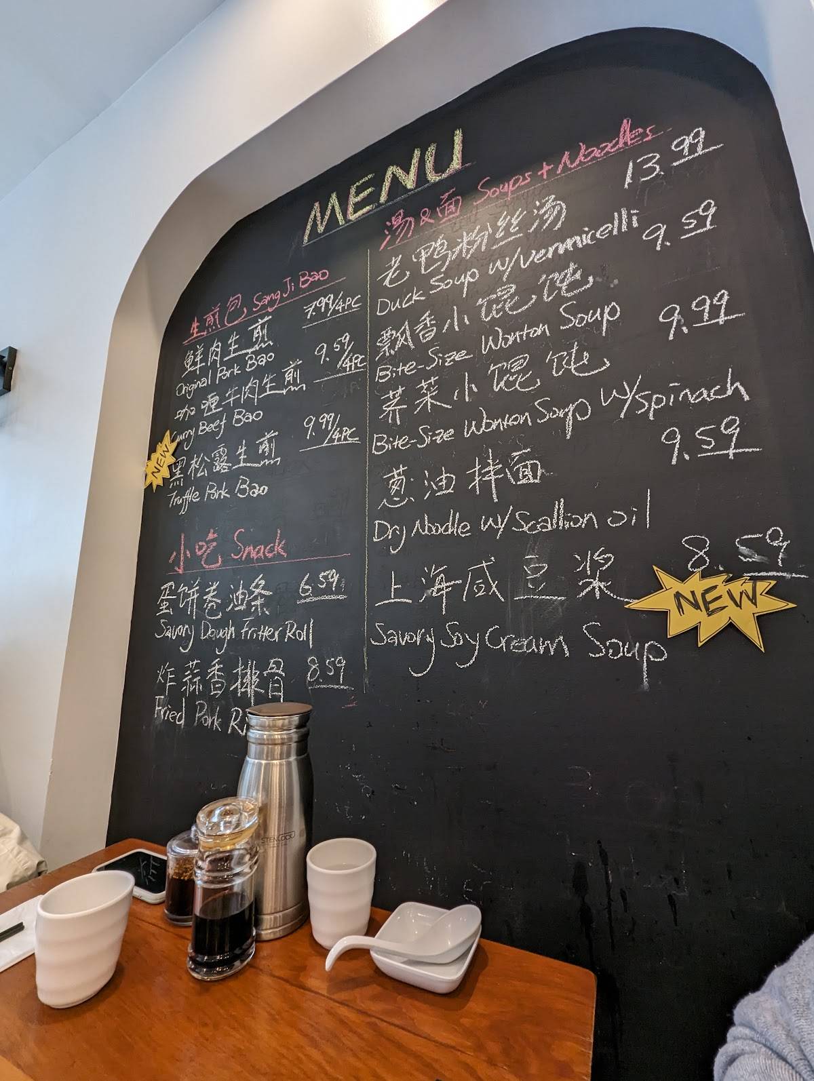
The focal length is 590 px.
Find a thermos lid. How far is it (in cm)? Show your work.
Location: (279, 717)
Edge pixels: (247, 719), (311, 713)
Span in the image = sqrt((311 - 247)^2 + (719 - 713)^2) = 64 px
True span ≈ 6.1 cm
Distance from the camera = focal length * true span / span in the image = 590 * 6.1 / 64 = 56.2 cm
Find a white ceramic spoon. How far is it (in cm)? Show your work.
Location: (426, 942)
Edge pixels: (325, 958), (479, 929)
Span in the image = sqrt((479 - 325)^2 + (958 - 929)^2) = 157 px
True span ≈ 13.4 cm
Distance from the camera = focal length * true span / span in the image = 590 * 13.4 / 157 = 50.4 cm
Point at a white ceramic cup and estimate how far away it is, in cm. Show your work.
Location: (80, 935)
Edge pixels: (52, 1006), (106, 871)
Span in the image = sqrt((106 - 52)^2 + (1006 - 871)^2) = 145 px
True span ≈ 10.9 cm
Distance from the camera = focal length * true span / span in the image = 590 * 10.9 / 145 = 44.4 cm
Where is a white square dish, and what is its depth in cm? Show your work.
Location: (420, 970)
Edge pixels: (389, 915), (454, 989)
Span in the image = sqrt((454 - 389)^2 + (989 - 915)^2) = 98 px
True span ≈ 7.9 cm
Distance from the camera = focal length * true span / span in the image = 590 * 7.9 / 98 = 47.6 cm
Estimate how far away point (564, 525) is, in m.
0.593
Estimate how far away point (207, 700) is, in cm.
78.9
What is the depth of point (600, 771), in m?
0.540
